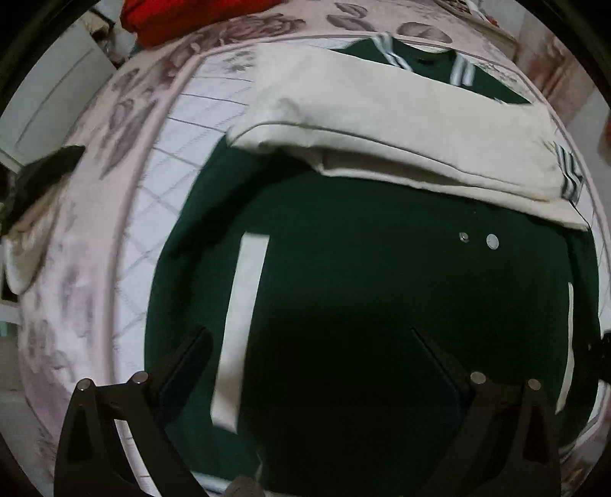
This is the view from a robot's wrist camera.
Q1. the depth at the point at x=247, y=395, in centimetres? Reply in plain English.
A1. From where the picture was taken, the point at x=247, y=395 is about 14.4 centimetres away.

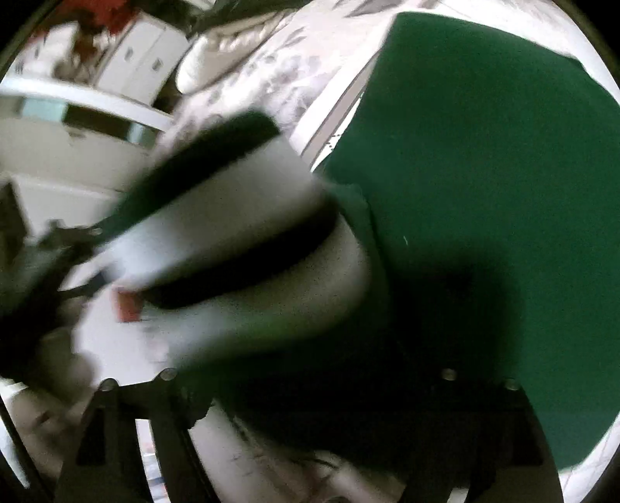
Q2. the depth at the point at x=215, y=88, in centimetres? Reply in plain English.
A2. From where the picture was taken, the point at x=215, y=88 is about 33.7 centimetres away.

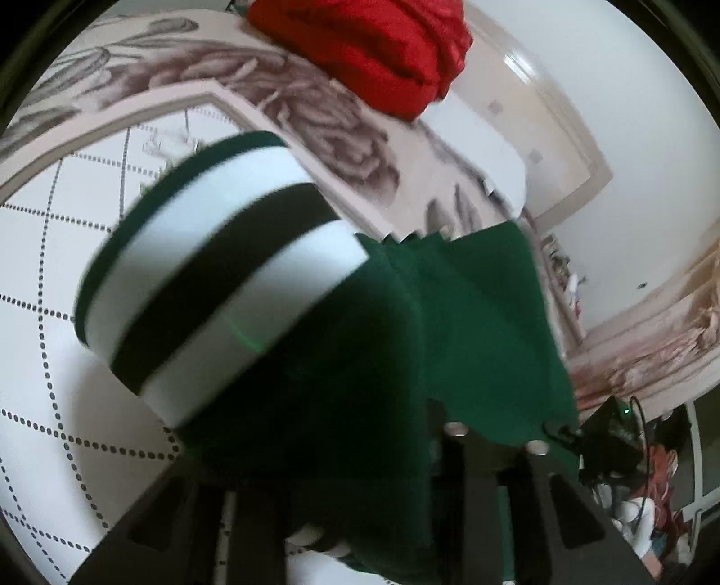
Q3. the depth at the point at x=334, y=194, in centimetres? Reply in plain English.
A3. From where the picture was taken, the point at x=334, y=194 is about 29.2 centimetres away.

